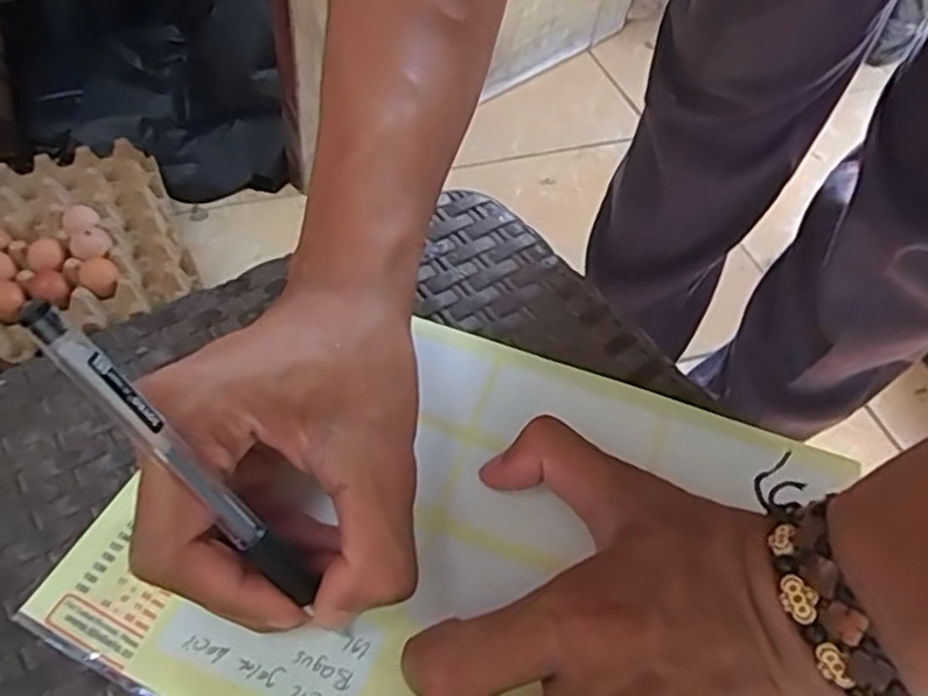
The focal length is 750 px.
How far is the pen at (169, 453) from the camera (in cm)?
20.1
